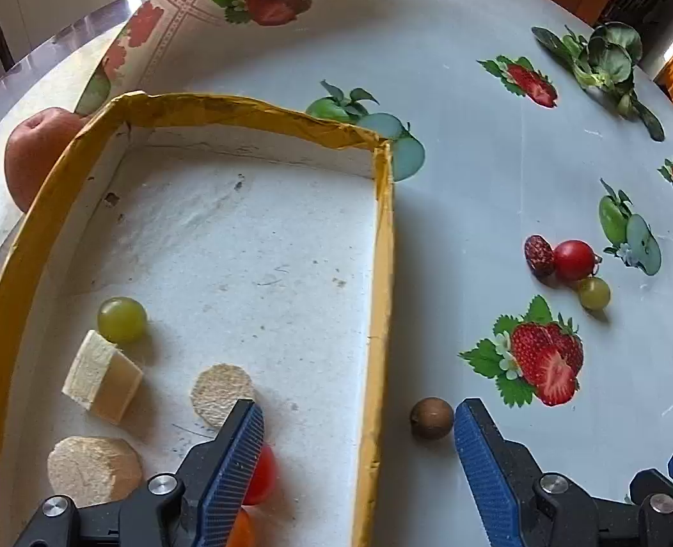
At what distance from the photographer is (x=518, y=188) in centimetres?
27.4

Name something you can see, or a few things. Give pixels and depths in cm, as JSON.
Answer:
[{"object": "yellow-rimmed shallow cardboard tray", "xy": [385, 269], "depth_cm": 18.8}]

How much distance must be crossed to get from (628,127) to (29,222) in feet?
1.809

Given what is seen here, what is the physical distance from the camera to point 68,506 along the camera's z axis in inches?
2.42

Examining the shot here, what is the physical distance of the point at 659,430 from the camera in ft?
0.648

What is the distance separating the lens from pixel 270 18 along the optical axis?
0.294 meters

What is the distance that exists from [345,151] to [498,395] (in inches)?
6.87

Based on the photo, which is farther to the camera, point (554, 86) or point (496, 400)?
point (554, 86)

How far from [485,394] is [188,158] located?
236mm

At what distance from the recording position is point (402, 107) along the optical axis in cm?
28.1

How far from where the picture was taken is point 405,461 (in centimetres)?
17.9

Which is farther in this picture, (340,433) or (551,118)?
(551,118)

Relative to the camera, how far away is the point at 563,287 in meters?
0.247

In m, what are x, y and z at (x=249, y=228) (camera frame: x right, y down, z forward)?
(-0.051, -0.027, 0.229)

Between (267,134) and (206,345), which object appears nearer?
(206,345)

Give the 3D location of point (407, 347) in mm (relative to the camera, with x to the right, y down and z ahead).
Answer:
(38, 40, 210)

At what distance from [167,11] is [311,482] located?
1.157 ft

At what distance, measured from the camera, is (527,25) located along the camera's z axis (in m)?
0.356
